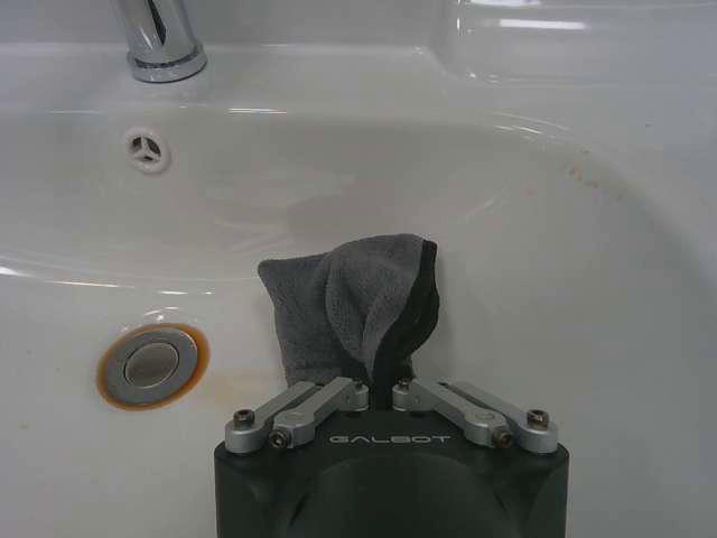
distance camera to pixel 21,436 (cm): 26
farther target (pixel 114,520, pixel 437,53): pixel 437,53
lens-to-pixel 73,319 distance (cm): 30
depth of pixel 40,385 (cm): 28
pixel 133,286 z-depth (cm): 31
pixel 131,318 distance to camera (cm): 30
